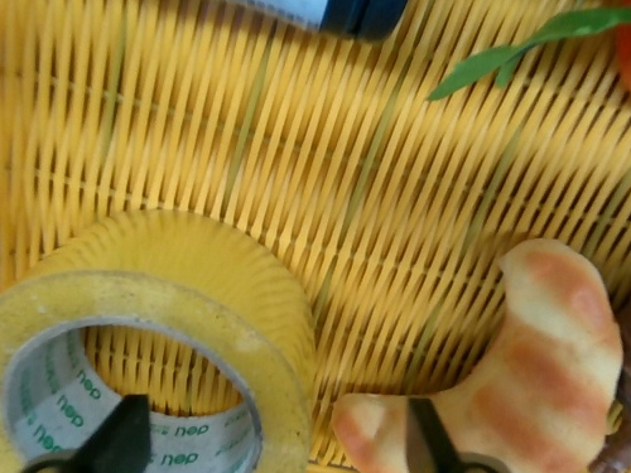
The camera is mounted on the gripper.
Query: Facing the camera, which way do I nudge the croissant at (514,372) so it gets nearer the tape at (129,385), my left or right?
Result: Right.
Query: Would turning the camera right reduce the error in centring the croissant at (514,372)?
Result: Yes.
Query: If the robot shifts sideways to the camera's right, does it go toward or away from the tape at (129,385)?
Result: Away from.
